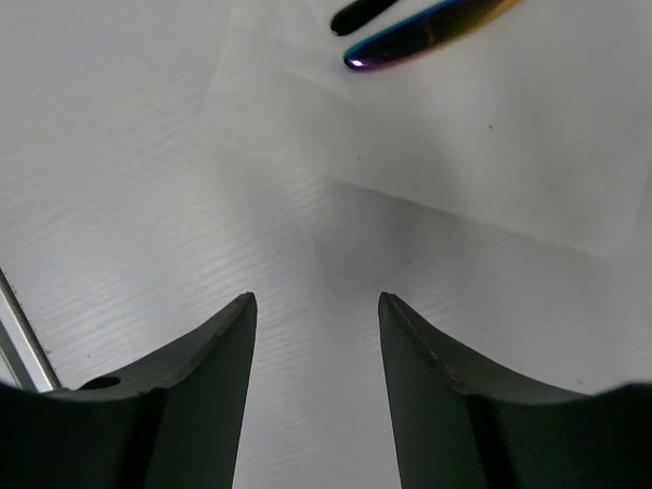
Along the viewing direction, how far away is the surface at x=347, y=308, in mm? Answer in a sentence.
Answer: The surface at x=347, y=308 lies at roughly 211 mm from the camera.
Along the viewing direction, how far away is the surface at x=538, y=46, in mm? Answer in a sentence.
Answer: The surface at x=538, y=46 lies at roughly 189 mm from the camera.
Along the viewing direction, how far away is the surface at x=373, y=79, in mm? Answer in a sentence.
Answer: The surface at x=373, y=79 lies at roughly 195 mm from the camera.
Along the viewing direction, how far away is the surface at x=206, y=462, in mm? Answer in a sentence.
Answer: The surface at x=206, y=462 lies at roughly 87 mm from the camera.
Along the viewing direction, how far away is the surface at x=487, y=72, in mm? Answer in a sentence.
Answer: The surface at x=487, y=72 lies at roughly 192 mm from the camera.
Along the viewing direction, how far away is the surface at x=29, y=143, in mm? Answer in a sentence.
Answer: The surface at x=29, y=143 lies at roughly 212 mm from the camera.
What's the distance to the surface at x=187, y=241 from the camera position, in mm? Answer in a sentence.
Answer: The camera's distance to the surface at x=187, y=241 comes out to 212 mm.
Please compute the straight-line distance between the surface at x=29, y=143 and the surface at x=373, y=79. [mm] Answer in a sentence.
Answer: distance from the surface at x=29, y=143 to the surface at x=373, y=79 is roughly 174 mm
